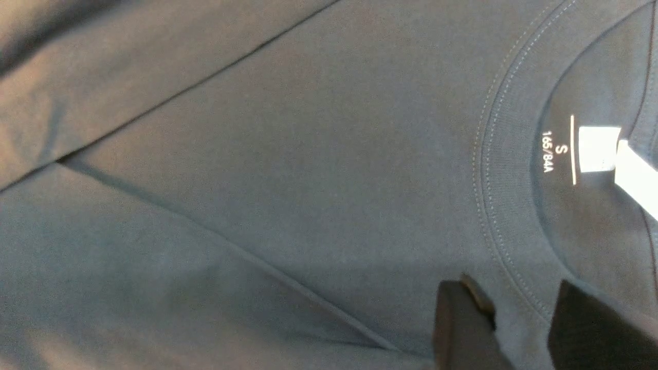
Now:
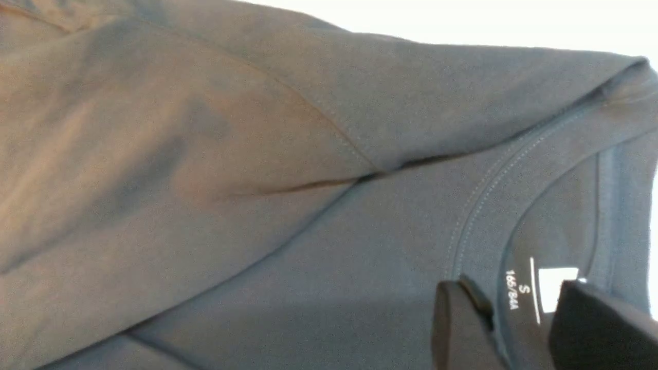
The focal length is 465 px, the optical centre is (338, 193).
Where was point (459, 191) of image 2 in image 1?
[497, 43]
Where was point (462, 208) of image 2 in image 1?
[499, 61]
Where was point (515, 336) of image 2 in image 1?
[547, 198]
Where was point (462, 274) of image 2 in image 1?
[495, 133]
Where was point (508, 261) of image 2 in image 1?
[545, 122]
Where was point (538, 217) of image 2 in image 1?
[582, 71]
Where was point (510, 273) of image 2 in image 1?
[546, 134]
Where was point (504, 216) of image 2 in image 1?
[545, 70]
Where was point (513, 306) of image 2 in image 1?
[547, 169]
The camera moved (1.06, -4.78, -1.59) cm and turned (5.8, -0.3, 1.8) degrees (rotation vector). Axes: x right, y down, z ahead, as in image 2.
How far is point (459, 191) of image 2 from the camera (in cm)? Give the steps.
Same point in image 1: (497, 43)
Lens distortion: small
With the camera's turn undone = (497, 43) rotated by (-5.8, 0.3, -1.8) degrees = (491, 89)
Shift in y = 89 - 191 = -102 px
Pixels from centre = 89 - 193 = -104 px
Depth = (focal length * move down - pixels from centre * move ahead) / shift = (465 * (-4.78) - (-104) * (-1.59)) / (-102) = (-2222.7 - 165.36) / (-102) = -2388.06 / (-102) = 23.4 cm
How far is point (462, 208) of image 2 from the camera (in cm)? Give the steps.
Same point in image 1: (499, 61)
Lens distortion: small
With the camera's turn undone = (499, 61) rotated by (-5.8, 0.3, -1.8) degrees = (494, 106)
Shift in y = 106 - 208 = -102 px
Pixels from centre = 106 - 193 = -87 px
Depth = (focal length * move down - pixels from centre * move ahead) / shift = (465 * (-4.78) - (-87) * (-1.59)) / (-102) = (-2222.7 - 138.33) / (-102) = -2361.03 / (-102) = 23.1 cm
